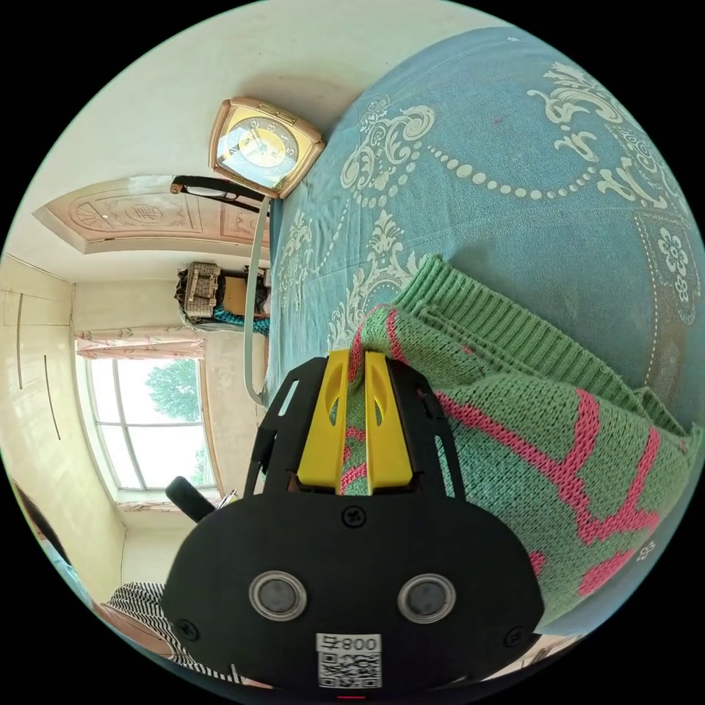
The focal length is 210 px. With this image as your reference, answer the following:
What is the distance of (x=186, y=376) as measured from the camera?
2116mm

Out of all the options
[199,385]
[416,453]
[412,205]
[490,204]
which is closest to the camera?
[416,453]

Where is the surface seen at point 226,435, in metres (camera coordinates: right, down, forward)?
(-1.741, 1.054, 2.354)

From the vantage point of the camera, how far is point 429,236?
0.180m

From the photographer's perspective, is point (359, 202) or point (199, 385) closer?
point (359, 202)

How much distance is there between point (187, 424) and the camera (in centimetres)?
221.0

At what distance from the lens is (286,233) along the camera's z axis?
0.565 meters

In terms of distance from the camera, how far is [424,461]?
0.063 metres

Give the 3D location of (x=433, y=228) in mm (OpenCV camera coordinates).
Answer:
(79, -131, 175)

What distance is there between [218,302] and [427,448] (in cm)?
205.3

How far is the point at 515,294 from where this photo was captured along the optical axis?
0.381ft

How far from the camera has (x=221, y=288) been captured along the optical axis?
1.594m

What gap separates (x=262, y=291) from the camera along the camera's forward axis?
5.633 feet

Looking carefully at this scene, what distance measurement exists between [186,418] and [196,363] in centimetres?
83.9

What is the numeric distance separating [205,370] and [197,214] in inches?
73.94

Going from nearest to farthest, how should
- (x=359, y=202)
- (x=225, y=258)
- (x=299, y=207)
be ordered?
(x=359, y=202) → (x=299, y=207) → (x=225, y=258)

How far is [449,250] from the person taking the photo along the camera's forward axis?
0.531ft

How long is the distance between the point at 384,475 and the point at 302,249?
0.525m

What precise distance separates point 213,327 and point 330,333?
195.8 centimetres

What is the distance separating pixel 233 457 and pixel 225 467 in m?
0.219

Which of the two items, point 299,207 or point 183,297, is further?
point 183,297

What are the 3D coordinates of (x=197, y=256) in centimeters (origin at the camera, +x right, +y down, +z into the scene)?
(-128.7, -82.7, 127.1)

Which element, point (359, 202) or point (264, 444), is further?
point (359, 202)
